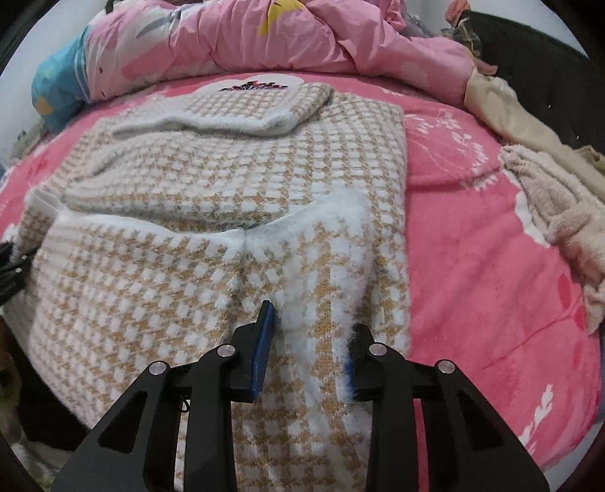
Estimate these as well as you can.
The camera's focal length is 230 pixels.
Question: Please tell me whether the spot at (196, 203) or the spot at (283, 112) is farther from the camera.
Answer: The spot at (283, 112).

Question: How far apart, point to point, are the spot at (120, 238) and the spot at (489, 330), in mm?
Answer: 264 mm.

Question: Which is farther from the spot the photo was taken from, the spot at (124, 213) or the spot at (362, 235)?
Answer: The spot at (124, 213).

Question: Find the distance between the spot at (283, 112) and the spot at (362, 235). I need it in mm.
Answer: 132 mm.

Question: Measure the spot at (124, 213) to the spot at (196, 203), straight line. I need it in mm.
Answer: 66 mm.

